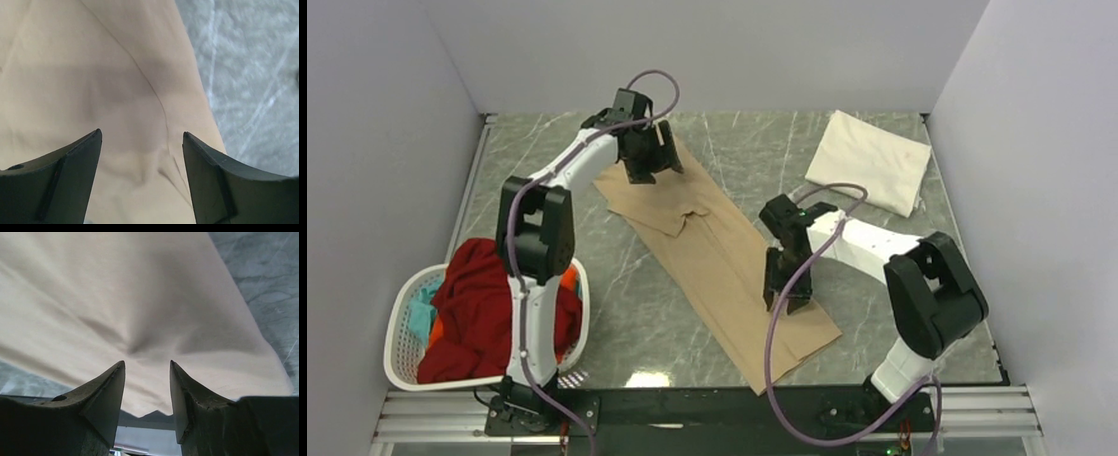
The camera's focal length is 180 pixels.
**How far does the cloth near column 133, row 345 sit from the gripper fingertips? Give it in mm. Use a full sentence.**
The distance from the fingertips to the cloth near column 133, row 345 is 21 mm.

